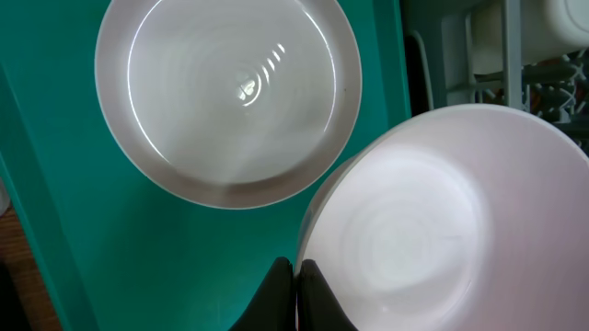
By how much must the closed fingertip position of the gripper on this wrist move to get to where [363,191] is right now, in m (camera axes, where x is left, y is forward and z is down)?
(-0.031, 0.034, -0.023)

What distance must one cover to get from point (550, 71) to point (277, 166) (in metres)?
0.204

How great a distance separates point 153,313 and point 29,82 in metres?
0.197

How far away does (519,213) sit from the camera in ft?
0.412

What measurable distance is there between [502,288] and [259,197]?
16.2cm

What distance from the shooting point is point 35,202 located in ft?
0.684

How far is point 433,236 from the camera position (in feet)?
0.451

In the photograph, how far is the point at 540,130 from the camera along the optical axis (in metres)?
0.096

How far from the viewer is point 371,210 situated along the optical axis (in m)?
0.131

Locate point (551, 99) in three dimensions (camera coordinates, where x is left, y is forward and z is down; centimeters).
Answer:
(-23.9, 27.6, -6.2)

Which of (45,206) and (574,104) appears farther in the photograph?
(574,104)

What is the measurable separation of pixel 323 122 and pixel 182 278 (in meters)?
0.175

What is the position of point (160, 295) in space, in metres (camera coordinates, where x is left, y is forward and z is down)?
(0.112, 0.246, 0.108)

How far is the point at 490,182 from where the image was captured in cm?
12.7

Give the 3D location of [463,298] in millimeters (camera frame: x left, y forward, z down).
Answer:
(-80, 140, 63)

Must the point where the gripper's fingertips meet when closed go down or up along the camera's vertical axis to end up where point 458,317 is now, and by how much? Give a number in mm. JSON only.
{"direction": "down", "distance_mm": 37}

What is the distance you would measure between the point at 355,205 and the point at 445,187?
4.2 cm

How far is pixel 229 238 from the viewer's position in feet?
0.827

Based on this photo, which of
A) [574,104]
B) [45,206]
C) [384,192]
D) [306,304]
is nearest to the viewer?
[306,304]

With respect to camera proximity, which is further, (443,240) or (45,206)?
(45,206)

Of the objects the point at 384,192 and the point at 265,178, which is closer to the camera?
the point at 384,192

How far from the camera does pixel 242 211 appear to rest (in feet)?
0.822

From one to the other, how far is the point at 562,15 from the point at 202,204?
0.247m

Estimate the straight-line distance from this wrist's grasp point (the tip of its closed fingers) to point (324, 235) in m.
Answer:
0.037

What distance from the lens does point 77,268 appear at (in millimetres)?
228

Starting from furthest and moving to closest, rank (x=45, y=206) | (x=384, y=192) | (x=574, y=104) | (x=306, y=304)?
(x=574, y=104) > (x=45, y=206) > (x=384, y=192) > (x=306, y=304)

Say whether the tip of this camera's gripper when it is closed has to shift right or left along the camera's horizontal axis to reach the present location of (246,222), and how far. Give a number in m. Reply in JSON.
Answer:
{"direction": "left", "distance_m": 0.040}
